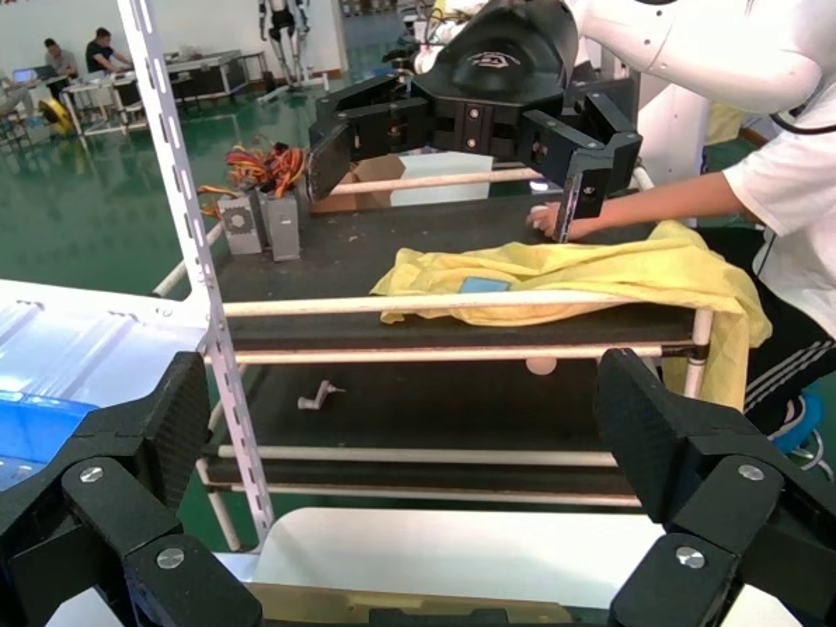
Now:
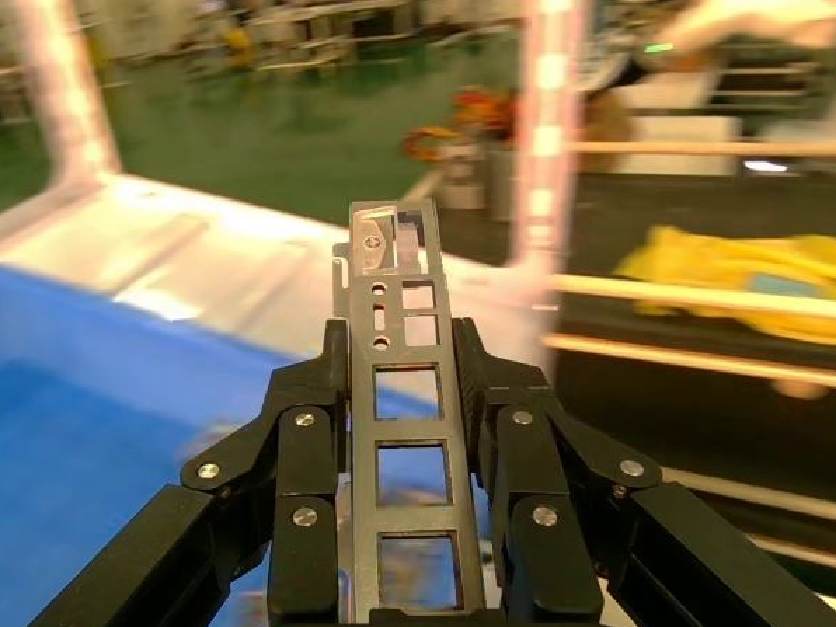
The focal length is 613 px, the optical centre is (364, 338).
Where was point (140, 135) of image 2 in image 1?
out of view
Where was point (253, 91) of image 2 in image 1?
[81, 158]
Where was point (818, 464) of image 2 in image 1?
[557, 424]
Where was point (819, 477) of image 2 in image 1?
[558, 434]
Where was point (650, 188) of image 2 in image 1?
[407, 217]
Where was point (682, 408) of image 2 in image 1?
[456, 398]
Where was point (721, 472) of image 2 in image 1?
[485, 444]
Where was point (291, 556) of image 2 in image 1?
on the gripper
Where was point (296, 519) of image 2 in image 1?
on the gripper
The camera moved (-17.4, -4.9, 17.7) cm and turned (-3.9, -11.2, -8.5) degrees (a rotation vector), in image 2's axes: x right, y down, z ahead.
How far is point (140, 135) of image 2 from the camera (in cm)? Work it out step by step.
Same point in image 1: out of view, so can't triangulate
Estimated depth ≈ 468.7 cm
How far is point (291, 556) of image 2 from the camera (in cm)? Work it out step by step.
Same point in image 1: it moves with the camera, so can't triangulate
Estimated depth ≈ 9.0 cm
